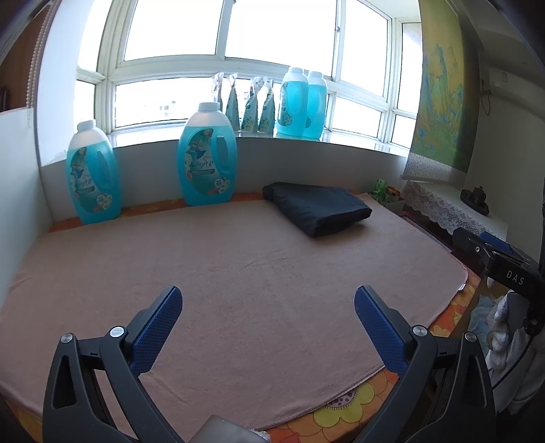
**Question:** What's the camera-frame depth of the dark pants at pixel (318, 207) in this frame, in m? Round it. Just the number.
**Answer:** 0.52

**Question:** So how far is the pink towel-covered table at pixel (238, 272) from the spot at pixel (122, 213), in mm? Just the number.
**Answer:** 414

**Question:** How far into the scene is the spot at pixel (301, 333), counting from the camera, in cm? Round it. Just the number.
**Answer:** 26

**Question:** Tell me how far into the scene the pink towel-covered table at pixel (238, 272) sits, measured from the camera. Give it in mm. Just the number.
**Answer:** 368

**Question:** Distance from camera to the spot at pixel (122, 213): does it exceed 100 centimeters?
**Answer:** No.

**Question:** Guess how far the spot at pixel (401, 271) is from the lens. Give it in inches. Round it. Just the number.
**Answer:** 15

